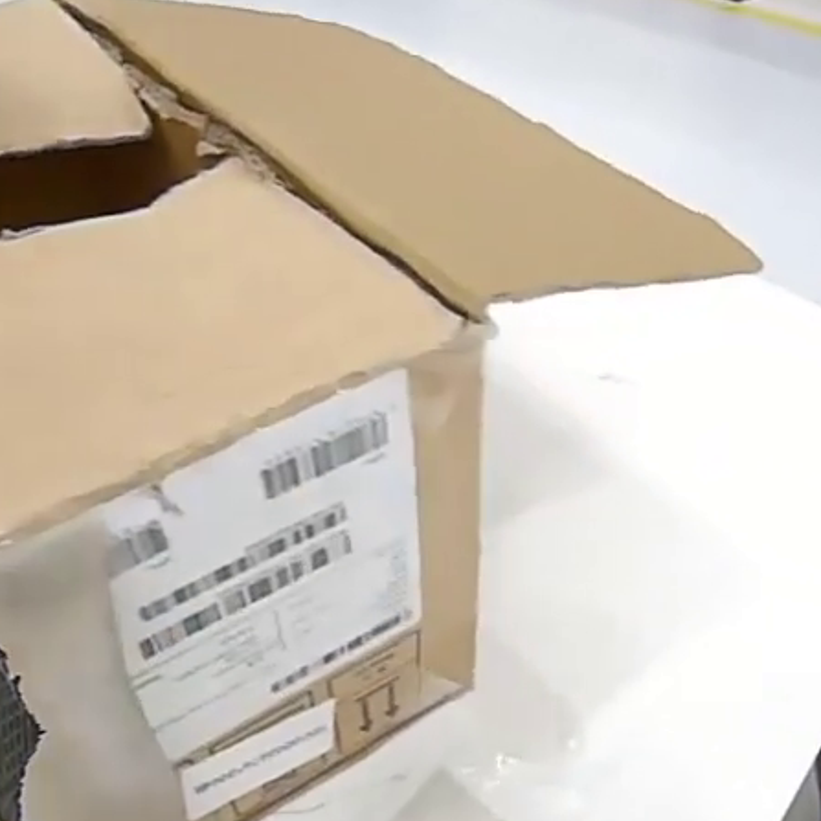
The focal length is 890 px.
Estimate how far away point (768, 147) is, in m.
2.062
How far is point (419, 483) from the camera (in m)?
0.228
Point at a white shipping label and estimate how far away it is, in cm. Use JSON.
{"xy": [270, 562], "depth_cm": 21.3}
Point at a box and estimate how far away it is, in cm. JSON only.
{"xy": [164, 272], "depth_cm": 22.8}
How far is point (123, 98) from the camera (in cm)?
32.2
